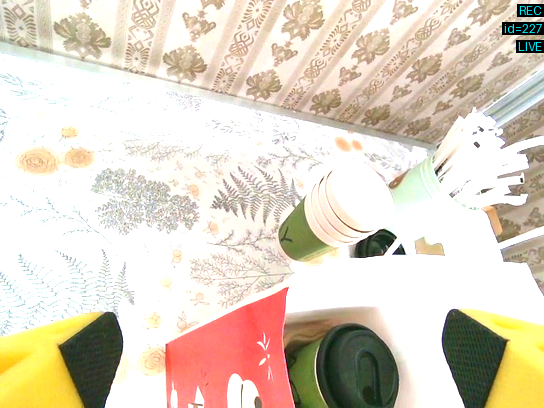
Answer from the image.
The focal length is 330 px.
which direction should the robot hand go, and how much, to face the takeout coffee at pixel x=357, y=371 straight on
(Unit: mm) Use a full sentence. The gripper is lined up with the takeout coffee at pixel x=357, y=371 once it moves 71 mm to the right and 190 mm down.
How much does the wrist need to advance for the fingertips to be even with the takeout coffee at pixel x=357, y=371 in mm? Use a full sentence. Measured along the approach axis, the fingertips are short of the takeout coffee at pixel x=357, y=371 by 130 mm.
